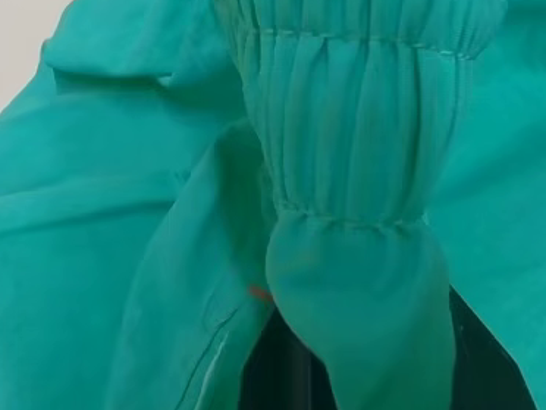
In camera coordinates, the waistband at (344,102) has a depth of 5.8 cm.
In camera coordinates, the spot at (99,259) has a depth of 12.9 cm.
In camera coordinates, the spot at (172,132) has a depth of 14.1 cm.
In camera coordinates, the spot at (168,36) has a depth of 14.4 cm.
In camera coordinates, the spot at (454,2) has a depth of 5.6 cm.
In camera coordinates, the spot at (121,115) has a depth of 14.6 cm.
